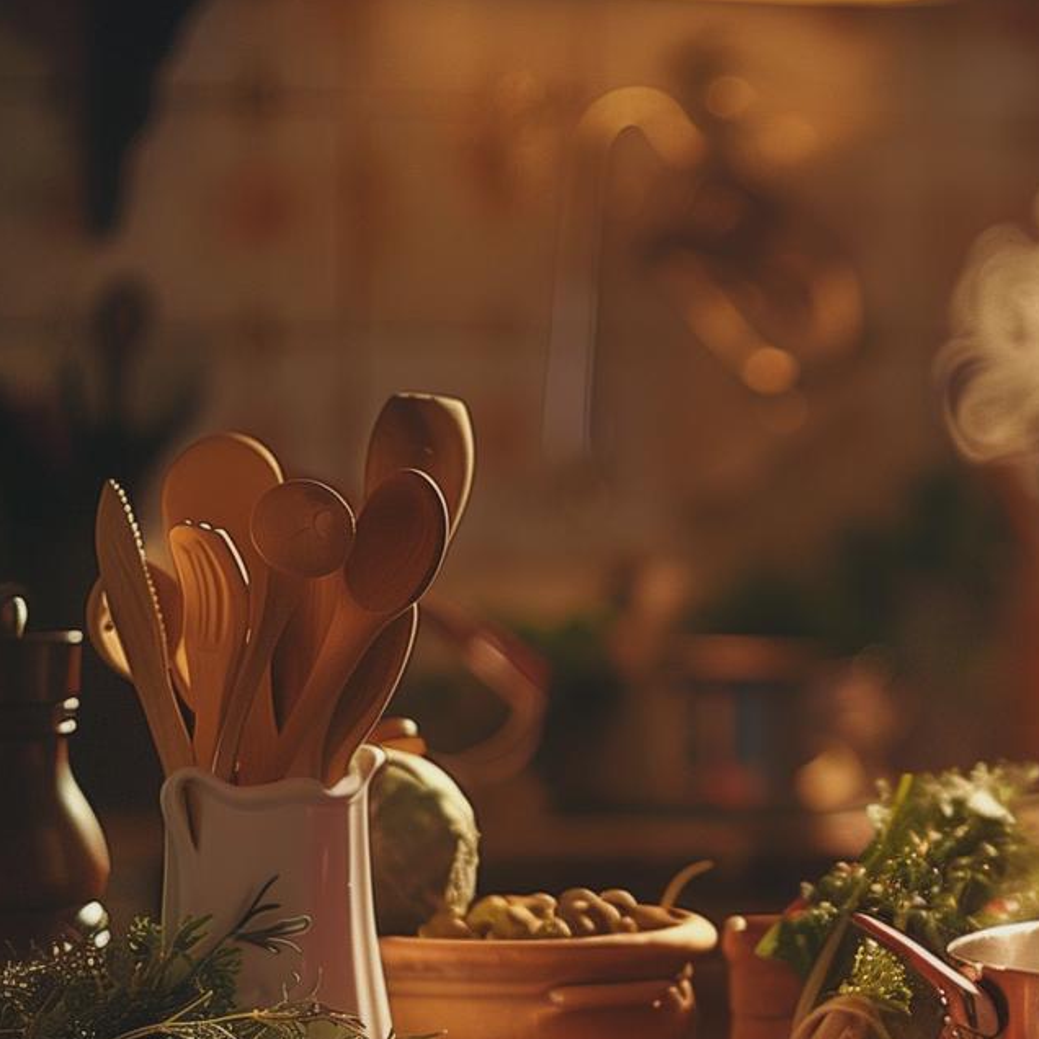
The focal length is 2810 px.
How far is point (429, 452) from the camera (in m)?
1.38
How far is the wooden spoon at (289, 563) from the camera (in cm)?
130.4
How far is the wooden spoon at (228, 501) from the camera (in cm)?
145.4
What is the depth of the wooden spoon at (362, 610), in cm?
130.8
